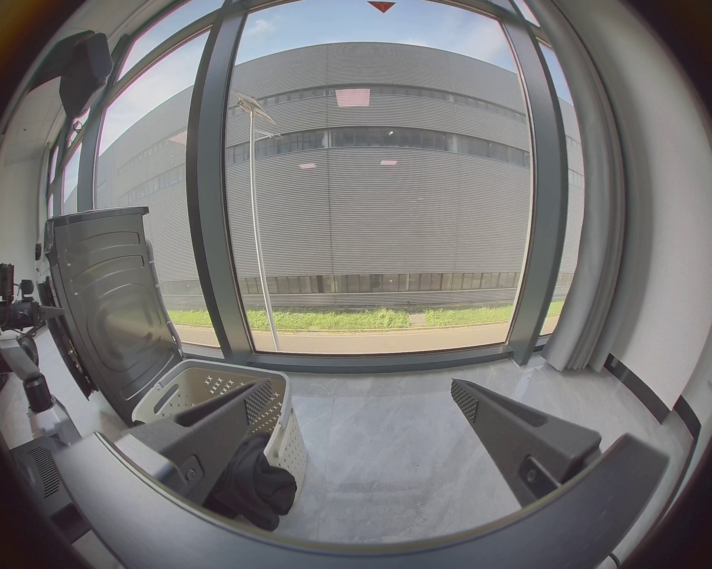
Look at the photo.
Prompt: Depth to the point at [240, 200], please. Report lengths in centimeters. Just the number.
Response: 68.6

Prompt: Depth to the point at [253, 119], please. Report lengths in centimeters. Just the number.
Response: 57.2

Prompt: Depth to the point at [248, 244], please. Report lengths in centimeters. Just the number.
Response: 74.8

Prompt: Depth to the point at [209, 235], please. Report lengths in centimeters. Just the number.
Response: 62.6

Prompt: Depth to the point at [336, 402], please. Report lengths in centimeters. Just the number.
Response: 71.4

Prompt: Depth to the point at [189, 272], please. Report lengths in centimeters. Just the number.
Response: 77.1

